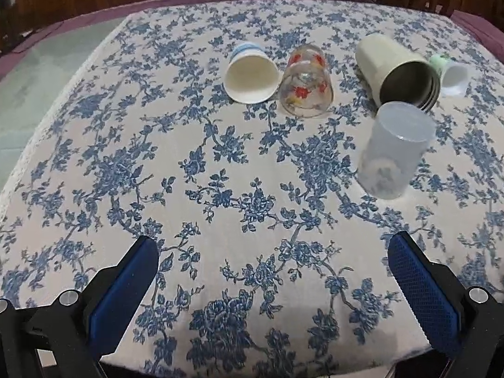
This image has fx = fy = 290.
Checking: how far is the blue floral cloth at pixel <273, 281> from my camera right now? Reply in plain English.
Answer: Somewhere near 0.218 m.
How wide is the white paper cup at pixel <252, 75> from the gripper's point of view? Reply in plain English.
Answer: Somewhere near 0.070 m.
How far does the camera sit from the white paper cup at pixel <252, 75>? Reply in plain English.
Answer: It's about 0.355 m away.
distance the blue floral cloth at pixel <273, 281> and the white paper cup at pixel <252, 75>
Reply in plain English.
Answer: About 0.248 m, straight-line.
